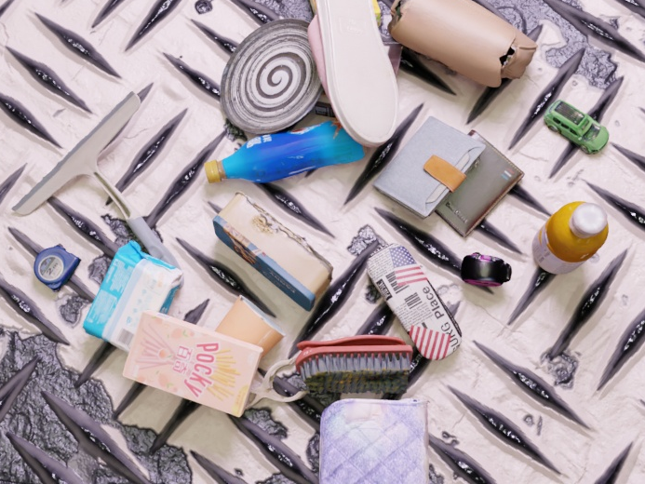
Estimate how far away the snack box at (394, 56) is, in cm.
119.9
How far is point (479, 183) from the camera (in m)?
1.151
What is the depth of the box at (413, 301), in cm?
111.3
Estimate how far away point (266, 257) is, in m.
1.087
